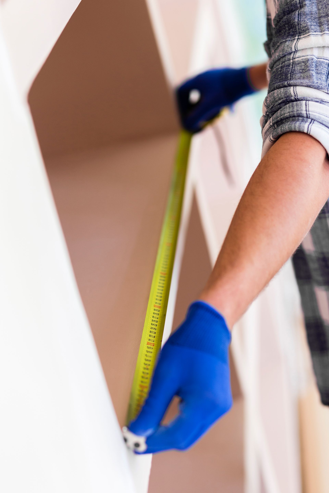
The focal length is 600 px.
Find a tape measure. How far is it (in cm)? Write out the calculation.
Location: (160, 282)
Edges: (128, 422), (188, 132)
Apparent span = √((188 − 128)² + (422 − 132)²) = 296 px
Real span ≈ 48.1 cm
Distance = focal length × real span / apparent span = 600 × 48.1 / 296 = 97.5 cm
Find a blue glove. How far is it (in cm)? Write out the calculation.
Location: (189, 382)
Edges: (161, 450), (216, 310)
Apparent span = √((216 − 161)² + (450 − 310)²) = 150 px
Real span ≈ 19.0 cm
Distance = focal length × real span / apparent span = 600 × 19.0 / 150 = 76.0 cm
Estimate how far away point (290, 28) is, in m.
0.864
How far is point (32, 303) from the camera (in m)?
0.681
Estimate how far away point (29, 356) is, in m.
0.662
